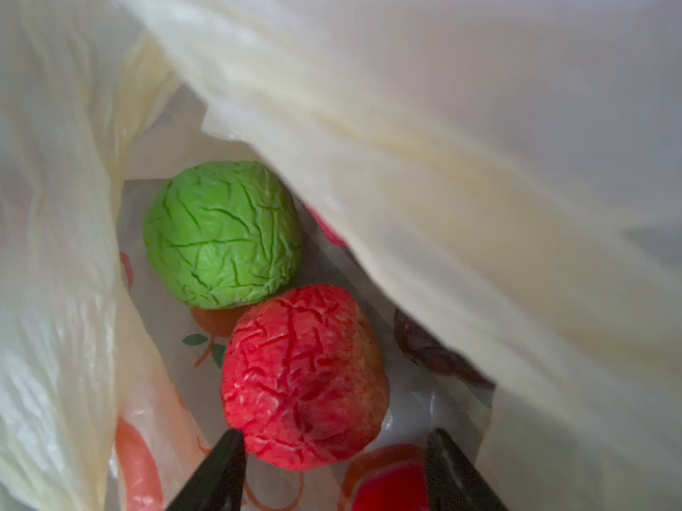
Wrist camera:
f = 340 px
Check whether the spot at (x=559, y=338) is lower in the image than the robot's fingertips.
No

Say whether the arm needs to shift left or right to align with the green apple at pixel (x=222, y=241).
Left

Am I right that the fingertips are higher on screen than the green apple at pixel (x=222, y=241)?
No

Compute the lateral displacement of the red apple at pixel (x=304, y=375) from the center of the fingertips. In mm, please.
Left: 14 mm

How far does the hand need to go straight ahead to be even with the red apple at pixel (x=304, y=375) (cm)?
1.8 cm

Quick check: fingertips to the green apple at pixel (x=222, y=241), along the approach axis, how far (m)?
0.046 m

